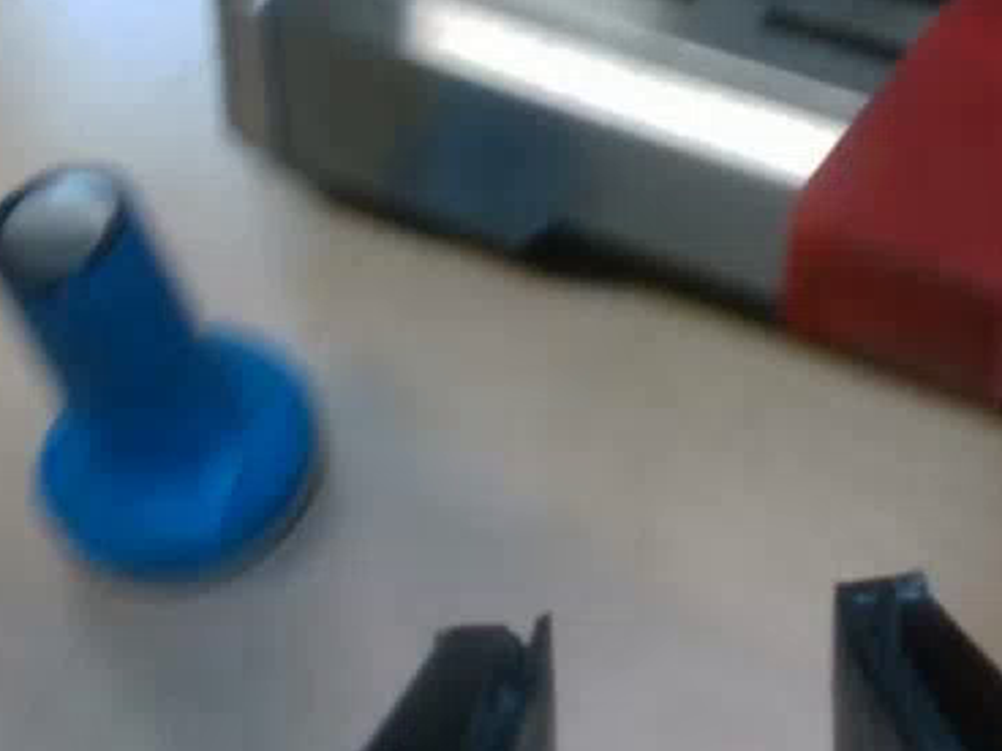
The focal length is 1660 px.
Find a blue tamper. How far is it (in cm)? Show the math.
Position in the image: (145, 393)
Opposite edges: (113, 174), (205, 572)
Size in pixels = √((205 - 113)² + (572 - 174)²) = 408 px
True size ≈ 7.4 cm
Depth = focal length × true size / size in pixels = 1660 × 7.4 / 408 = 30.1 cm
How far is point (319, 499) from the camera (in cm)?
31.5
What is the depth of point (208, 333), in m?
0.30
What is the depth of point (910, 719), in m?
0.10
